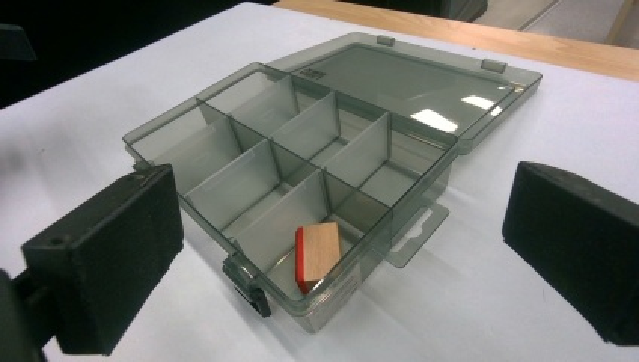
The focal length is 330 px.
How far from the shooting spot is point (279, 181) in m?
0.24

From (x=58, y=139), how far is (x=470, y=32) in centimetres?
48.4

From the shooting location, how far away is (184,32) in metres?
0.49

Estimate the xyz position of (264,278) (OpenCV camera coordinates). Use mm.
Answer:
(-24, 42, 141)

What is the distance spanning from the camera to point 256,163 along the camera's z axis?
0.21 metres

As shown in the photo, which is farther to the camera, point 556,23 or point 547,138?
point 556,23

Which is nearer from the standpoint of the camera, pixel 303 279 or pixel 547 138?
pixel 303 279

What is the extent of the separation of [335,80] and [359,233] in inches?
7.09

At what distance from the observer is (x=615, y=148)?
0.22 meters

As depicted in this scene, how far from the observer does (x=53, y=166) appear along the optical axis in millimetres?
302

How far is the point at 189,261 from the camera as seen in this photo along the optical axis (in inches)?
8.08

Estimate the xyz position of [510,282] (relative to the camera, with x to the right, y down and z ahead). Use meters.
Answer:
(0.098, 0.052, 0.167)

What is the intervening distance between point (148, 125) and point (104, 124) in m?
0.14

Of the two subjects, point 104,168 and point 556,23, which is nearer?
point 104,168

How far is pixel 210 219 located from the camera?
205 millimetres

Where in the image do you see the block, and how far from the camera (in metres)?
(318, 254), 0.175 metres

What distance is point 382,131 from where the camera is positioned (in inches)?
8.48

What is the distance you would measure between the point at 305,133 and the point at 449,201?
10.8 centimetres
